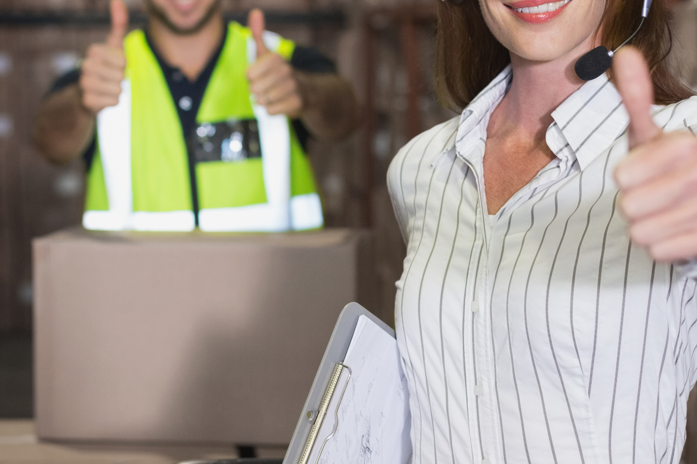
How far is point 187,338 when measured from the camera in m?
2.37

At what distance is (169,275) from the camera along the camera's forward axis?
2.37 m

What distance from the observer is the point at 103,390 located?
2.40 m

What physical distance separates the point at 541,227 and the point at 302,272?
37.9 inches

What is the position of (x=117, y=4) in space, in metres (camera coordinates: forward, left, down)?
(2.76, 0.46, -0.46)

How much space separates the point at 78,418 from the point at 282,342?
0.39 meters

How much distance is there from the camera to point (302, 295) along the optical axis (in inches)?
92.8

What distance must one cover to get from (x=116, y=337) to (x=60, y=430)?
0.21m

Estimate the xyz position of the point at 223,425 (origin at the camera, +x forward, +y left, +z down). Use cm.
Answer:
(240, 22, 34)

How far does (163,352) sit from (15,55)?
15.9 feet

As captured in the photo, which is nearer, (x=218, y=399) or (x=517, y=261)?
(x=517, y=261)

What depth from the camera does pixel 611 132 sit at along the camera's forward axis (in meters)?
1.45

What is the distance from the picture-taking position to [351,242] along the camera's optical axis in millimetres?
2384

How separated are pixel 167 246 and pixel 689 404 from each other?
4.90ft

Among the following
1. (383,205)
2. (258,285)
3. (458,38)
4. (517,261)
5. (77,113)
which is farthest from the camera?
(383,205)

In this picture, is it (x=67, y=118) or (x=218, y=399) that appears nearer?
(x=218, y=399)

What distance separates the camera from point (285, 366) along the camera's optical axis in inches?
93.2

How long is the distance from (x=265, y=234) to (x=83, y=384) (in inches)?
16.5

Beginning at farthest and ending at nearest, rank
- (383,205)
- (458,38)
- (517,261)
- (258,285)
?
(383,205) > (258,285) > (458,38) > (517,261)

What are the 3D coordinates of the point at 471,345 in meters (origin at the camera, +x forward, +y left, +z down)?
(1.45, -0.13, 0.12)

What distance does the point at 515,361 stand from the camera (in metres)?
1.41

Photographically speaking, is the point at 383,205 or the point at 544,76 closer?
the point at 544,76

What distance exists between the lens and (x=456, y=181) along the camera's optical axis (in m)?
1.56
